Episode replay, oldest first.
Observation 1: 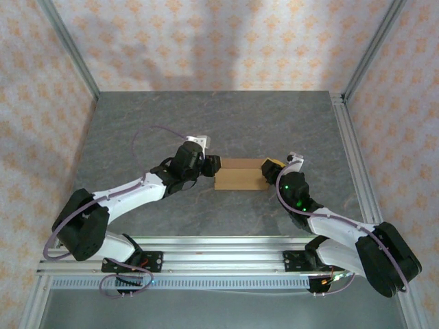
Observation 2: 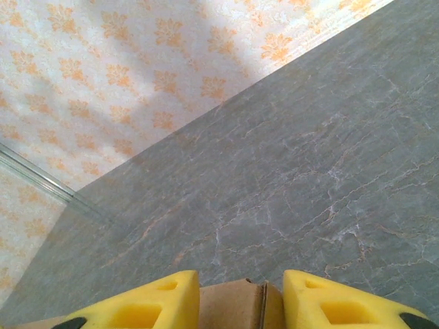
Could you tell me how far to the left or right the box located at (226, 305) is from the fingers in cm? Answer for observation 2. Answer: Relative to the jaws, the side-to-side position of the box located at (226, 305) is 0.5 centimeters left.
